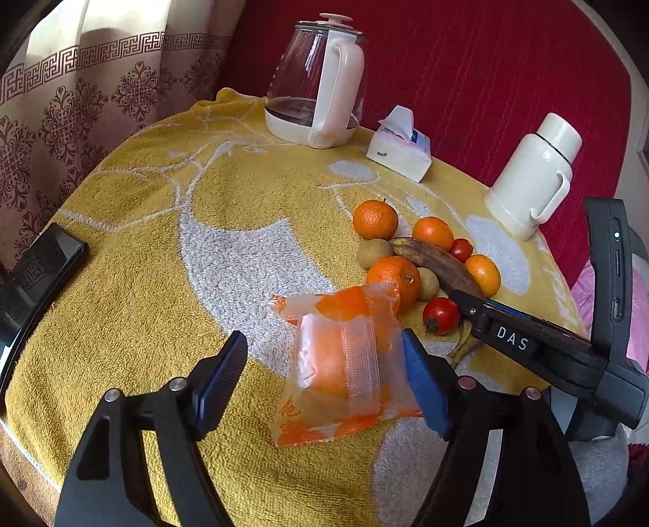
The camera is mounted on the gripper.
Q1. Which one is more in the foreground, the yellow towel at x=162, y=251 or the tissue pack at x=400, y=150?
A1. yellow towel

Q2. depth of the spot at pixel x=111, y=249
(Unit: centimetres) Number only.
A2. 14.0

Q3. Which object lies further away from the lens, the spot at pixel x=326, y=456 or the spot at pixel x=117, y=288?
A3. spot at pixel x=117, y=288

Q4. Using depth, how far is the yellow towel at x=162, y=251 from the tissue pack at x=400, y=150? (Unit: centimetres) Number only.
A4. 32.1

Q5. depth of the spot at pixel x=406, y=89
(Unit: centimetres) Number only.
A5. 58.7

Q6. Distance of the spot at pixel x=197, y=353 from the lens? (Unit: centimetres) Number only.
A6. 12.2

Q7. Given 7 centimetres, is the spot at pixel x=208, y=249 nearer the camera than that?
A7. no

